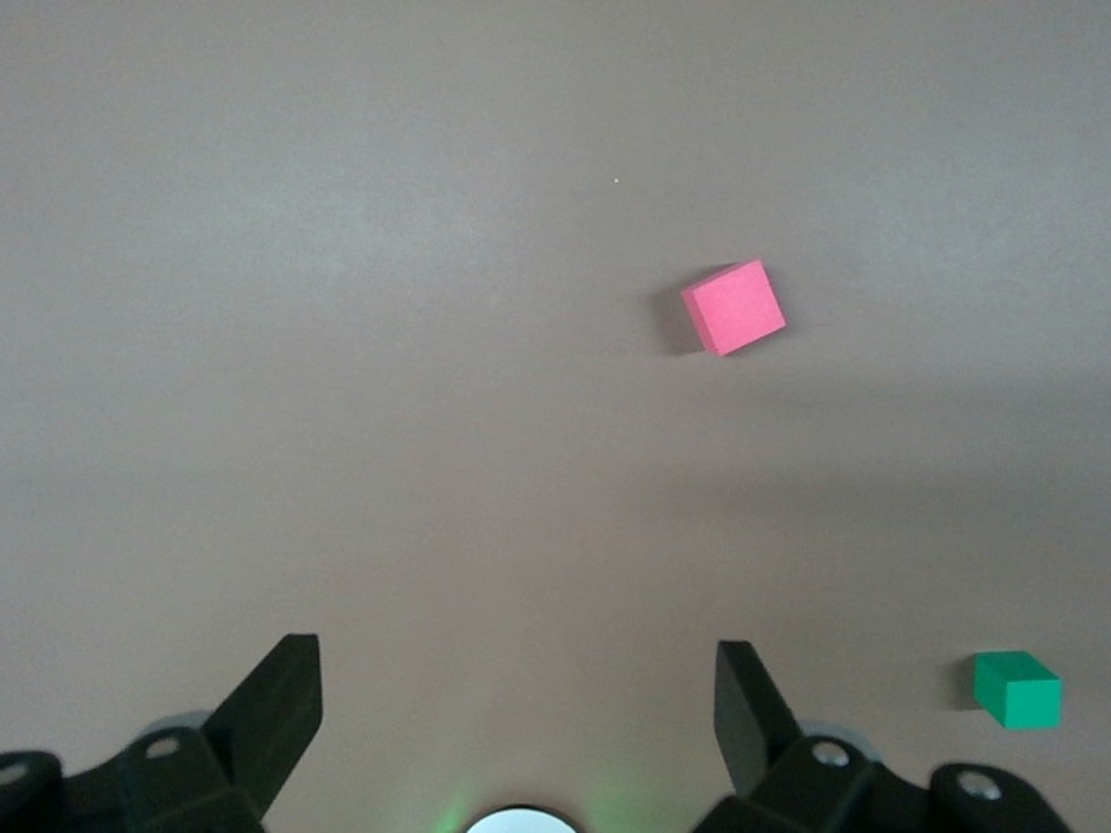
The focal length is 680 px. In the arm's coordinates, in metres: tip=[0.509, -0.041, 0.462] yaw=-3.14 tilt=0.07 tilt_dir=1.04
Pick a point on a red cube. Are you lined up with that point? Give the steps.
Red cube: pixel (735, 306)
Where the gripper would land: (567, 417)
Gap right in the picture ~ 0.139 m
Gap up in the picture ~ 0.097 m
Picture right, in the arm's axes = (cos(yaw), sin(yaw)) = (cos(-3.14), sin(-3.14)) = (-1.000, -0.002)
Picture up, in the arm's axes = (-sin(yaw), cos(yaw)) = (0.002, -1.000)
Move = gap right * picture right + gap up * picture up = 0.139 * (-1.000, -0.002) + 0.097 * (0.002, -1.000) = (-0.139, -0.097) m
New position = tip + move = (0.509, -0.041) + (-0.139, -0.097) = (0.370, -0.138) m
Length of the move = sqrt((-0.139)**2 + (-0.097)**2) = 0.169 m
Lined up (within 0.02 m)? 0.169 >= 0.02, so no
